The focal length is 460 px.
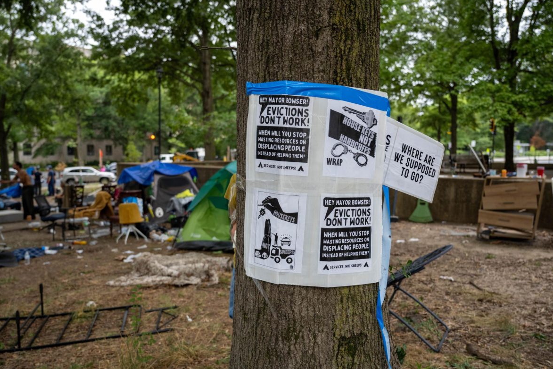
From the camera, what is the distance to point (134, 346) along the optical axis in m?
3.95

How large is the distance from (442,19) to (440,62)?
675cm

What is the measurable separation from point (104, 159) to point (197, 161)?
3884cm

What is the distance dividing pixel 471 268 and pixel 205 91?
16.9m

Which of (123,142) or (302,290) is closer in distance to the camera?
(302,290)

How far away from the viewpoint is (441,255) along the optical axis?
15.3 feet

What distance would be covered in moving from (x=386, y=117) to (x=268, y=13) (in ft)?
2.48

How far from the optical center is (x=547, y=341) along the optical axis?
4.19 m

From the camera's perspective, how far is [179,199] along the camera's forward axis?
40.9 ft

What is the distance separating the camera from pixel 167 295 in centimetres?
621

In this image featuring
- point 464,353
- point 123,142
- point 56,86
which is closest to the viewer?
point 464,353

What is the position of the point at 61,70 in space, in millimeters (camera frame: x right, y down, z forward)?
(-11342, -6006, 24172)

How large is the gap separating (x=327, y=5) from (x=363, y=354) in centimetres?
167

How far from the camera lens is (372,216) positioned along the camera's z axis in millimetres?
2201

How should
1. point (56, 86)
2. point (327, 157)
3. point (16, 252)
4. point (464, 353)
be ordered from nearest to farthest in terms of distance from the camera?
point (327, 157), point (464, 353), point (16, 252), point (56, 86)

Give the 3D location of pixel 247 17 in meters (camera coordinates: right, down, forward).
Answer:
(-0.14, -0.82, 2.25)

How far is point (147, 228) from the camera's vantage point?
11203 millimetres

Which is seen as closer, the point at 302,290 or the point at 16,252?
the point at 302,290

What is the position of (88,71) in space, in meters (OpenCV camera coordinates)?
(-14.79, -8.94, 36.13)

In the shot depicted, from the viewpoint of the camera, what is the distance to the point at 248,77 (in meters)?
2.25

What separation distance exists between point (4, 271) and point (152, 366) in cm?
573

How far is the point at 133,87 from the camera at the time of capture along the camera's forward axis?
954 inches

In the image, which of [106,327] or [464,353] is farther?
[106,327]
